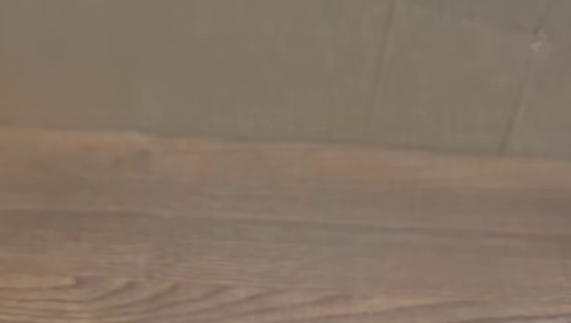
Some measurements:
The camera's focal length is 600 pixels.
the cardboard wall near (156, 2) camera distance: 57.4 cm
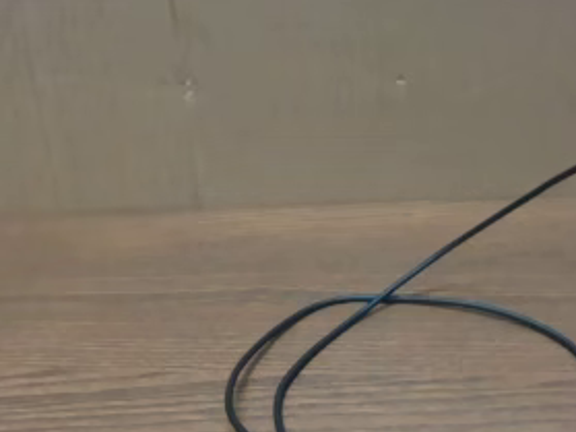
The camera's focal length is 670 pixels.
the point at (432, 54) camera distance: 58.4 cm
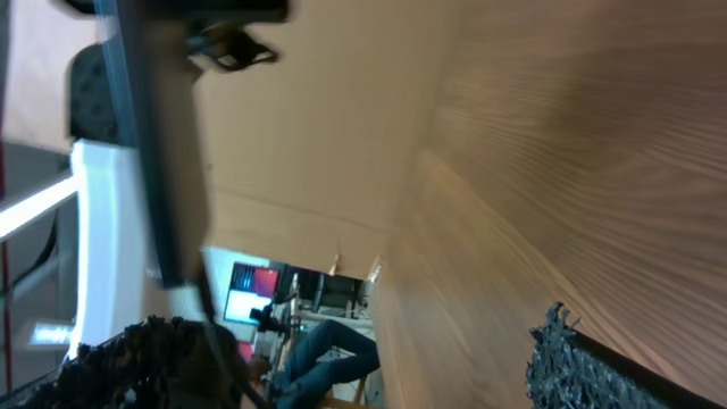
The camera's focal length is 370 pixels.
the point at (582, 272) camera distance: 31.5 cm
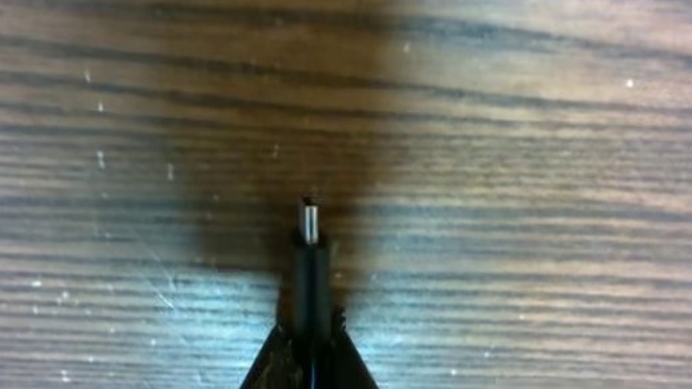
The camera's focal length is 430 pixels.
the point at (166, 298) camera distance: 9.3 cm
